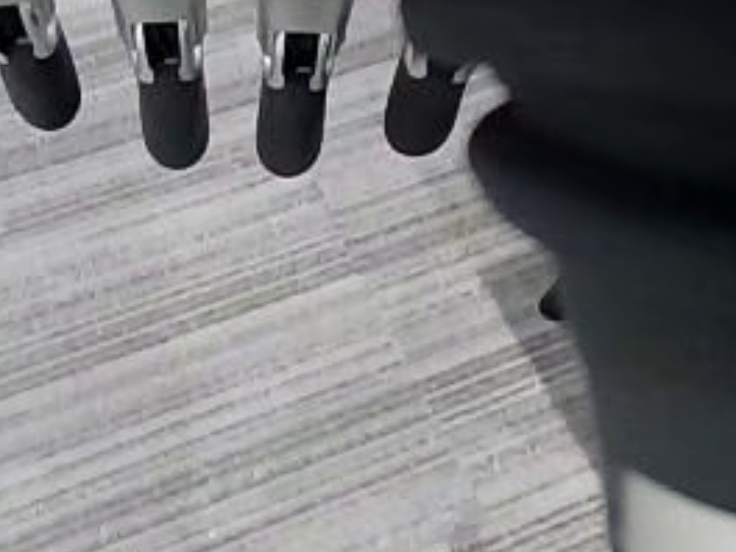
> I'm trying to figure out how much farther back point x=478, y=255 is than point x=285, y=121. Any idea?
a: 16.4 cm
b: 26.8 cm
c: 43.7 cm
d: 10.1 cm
c
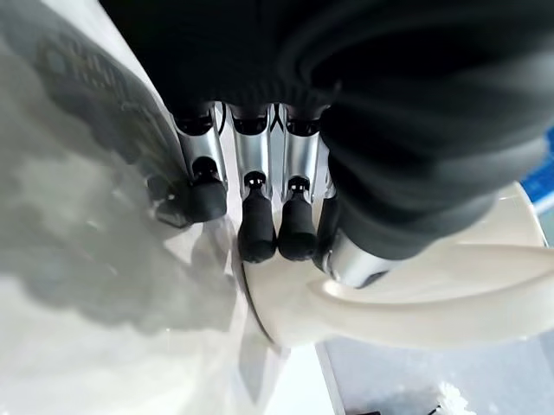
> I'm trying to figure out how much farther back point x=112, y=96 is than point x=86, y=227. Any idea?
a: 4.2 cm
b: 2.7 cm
b
